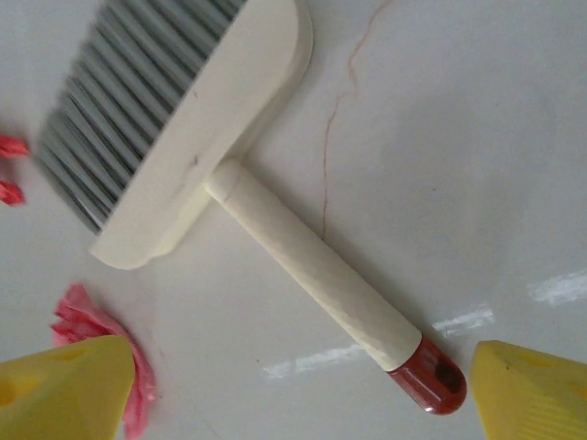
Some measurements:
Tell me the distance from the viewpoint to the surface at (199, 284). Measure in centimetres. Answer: 20.8 centimetres or so.
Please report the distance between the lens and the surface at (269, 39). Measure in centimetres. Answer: Roughly 15.4 centimetres from the viewpoint.
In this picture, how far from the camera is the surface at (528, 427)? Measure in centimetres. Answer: 6.8 centimetres from the camera.
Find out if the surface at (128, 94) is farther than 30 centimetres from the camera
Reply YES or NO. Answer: NO
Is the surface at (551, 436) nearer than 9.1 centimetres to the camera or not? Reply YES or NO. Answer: YES
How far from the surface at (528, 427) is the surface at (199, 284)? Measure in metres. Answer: approx 0.168 metres
